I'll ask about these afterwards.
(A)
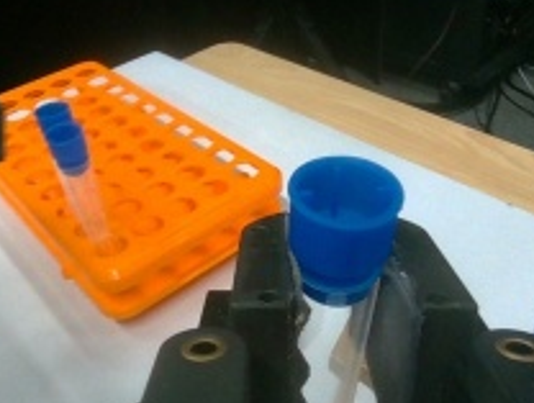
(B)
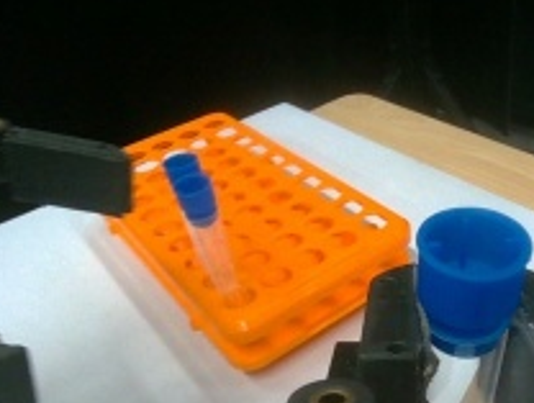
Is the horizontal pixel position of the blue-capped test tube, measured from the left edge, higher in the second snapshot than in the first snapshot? yes
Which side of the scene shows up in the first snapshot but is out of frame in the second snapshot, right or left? right
